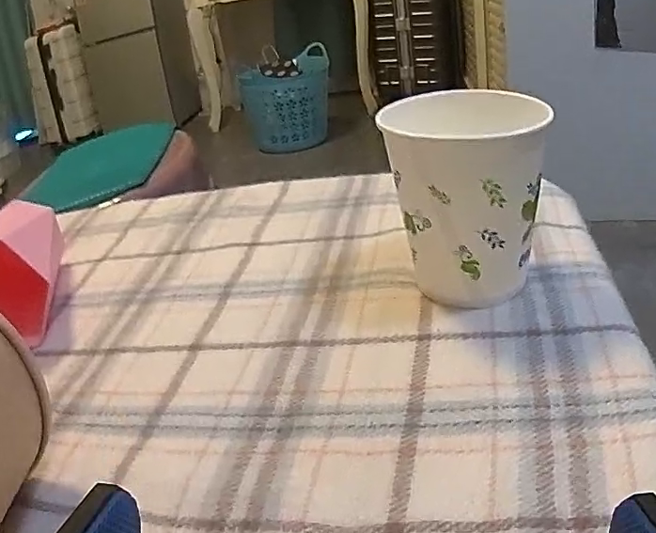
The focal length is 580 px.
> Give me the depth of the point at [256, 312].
10.6 in
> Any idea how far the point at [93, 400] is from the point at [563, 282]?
8.5 in
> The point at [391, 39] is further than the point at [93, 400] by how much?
80.1 in
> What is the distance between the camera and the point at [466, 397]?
7.8 in
